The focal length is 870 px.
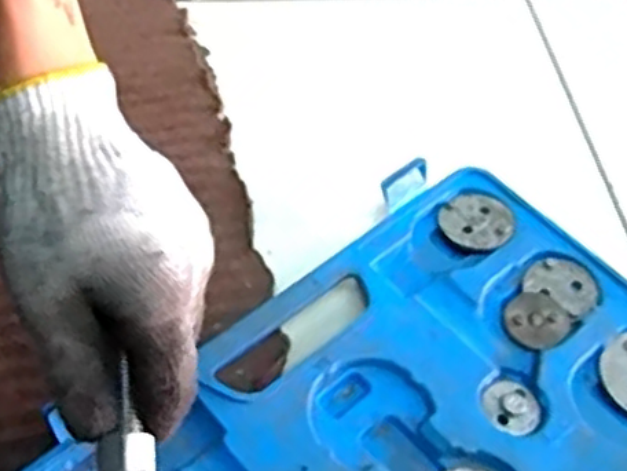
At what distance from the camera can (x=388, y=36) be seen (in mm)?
787

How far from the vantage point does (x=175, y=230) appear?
1.103ft

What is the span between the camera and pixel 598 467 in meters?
0.441

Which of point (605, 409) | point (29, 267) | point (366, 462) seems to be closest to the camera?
point (29, 267)

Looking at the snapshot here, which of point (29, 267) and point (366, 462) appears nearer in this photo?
point (29, 267)

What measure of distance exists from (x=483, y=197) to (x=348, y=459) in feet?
0.641

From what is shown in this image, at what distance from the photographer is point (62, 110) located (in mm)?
330

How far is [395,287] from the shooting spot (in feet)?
1.633

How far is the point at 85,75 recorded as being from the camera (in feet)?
1.125

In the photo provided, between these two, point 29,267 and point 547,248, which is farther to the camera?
point 547,248

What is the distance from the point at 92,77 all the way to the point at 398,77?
47.5 centimetres

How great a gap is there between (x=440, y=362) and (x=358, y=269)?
6.9 cm

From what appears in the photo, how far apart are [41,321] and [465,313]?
0.827 ft

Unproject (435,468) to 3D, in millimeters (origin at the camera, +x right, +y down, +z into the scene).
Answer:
(60, 117, 443)

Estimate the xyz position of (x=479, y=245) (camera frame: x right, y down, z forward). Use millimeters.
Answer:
(97, 6, 524)

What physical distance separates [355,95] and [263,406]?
43.4 cm

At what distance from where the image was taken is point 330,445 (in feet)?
1.403

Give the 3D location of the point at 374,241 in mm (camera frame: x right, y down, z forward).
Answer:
(34, 4, 506)

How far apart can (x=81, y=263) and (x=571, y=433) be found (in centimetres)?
26.8

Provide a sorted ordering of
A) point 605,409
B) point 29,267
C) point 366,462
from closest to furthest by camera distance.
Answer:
point 29,267 → point 366,462 → point 605,409

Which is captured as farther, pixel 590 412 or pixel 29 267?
pixel 590 412

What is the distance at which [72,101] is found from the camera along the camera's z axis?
1.090 feet

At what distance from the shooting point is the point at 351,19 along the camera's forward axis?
0.800 m
